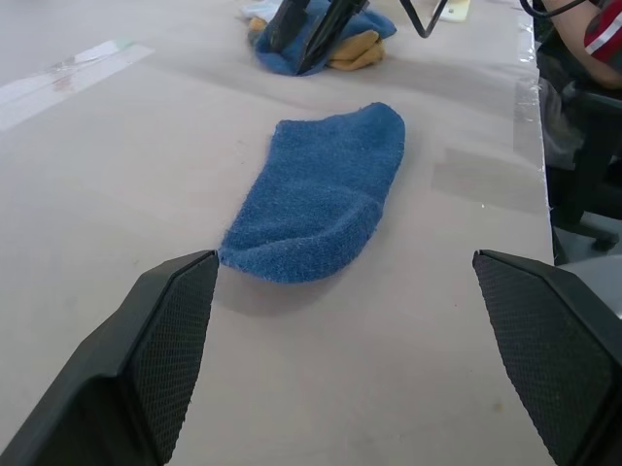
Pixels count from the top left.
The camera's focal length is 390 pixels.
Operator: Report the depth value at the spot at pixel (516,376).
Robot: About 8.3 centimeters from the camera.
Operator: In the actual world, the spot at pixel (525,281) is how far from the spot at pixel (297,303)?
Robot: ~11.9 centimeters
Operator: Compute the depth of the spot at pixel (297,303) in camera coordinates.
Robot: Looks like 18.4 centimeters.
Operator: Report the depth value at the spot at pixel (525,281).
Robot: Maybe 7.9 centimeters.
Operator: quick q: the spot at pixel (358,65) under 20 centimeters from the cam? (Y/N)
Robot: N
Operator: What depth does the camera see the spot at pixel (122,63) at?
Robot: It's about 37.8 centimeters away.
